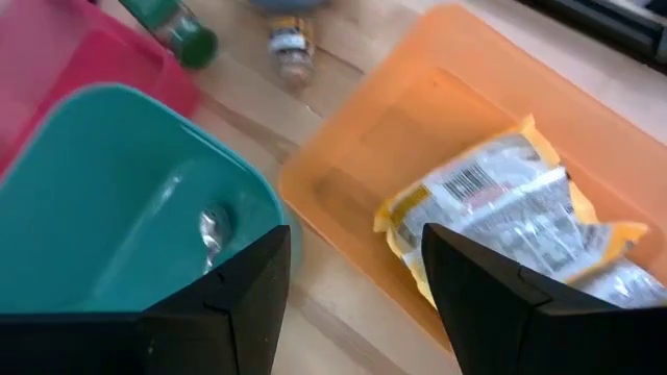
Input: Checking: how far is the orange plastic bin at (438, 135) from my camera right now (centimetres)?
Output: The camera is 29.4 cm from the orange plastic bin at (438, 135).
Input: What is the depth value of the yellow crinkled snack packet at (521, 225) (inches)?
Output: Looks like 8.5 in.
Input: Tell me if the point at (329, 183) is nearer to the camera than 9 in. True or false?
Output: False.
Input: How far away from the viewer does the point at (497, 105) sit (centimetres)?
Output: It's roughly 28.7 cm from the lens.
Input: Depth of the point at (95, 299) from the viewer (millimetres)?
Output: About 315 mm.
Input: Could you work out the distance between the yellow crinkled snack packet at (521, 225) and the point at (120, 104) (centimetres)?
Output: That's roughly 27.5 cm.
